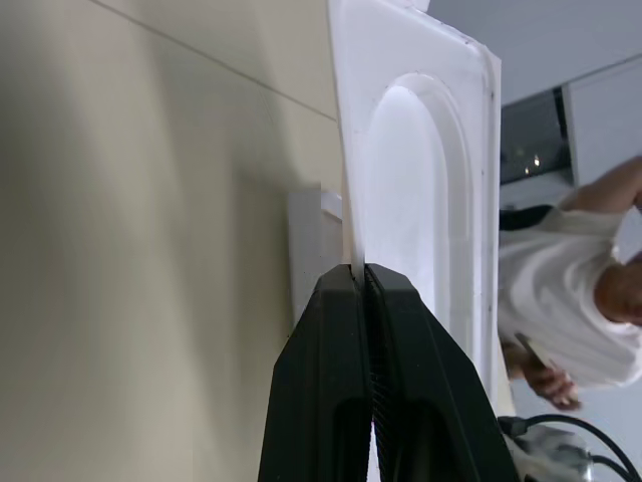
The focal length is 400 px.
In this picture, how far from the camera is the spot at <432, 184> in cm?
16.0 cm.

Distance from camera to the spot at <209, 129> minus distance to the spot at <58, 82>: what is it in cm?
6.1 cm.

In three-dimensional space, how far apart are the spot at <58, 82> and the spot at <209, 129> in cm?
7.2 cm.

